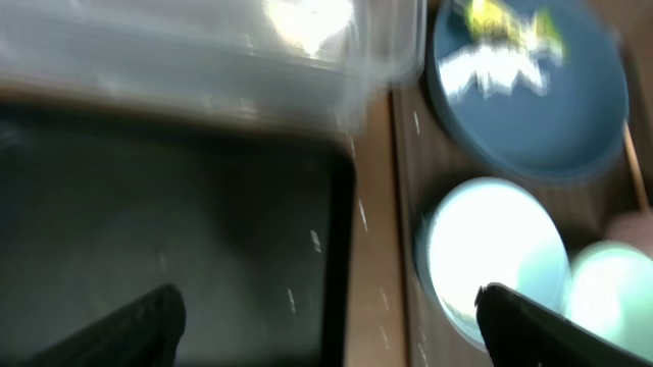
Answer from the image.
1. Depth of the plate at (531, 112) from the viewer? Answer in a sentence.
The camera is separated from the plate at (531, 112) by 33.6cm.
2. Which of the spot at (132, 167) and the spot at (409, 163) is at the greater distance from the camera? Answer in a sentence.
Comparing how far the spot at (132, 167) and the spot at (409, 163) are from the camera, the farther is the spot at (409, 163).
3. How far from the camera would you say the table strip at (373, 224) is? Answer in a sentence.
The distance between the lens and the table strip at (373, 224) is 28.7cm.
4. More than 80cm between the camera and the spot at (619, 222)? Write 1 for yes and 0 for no.
0
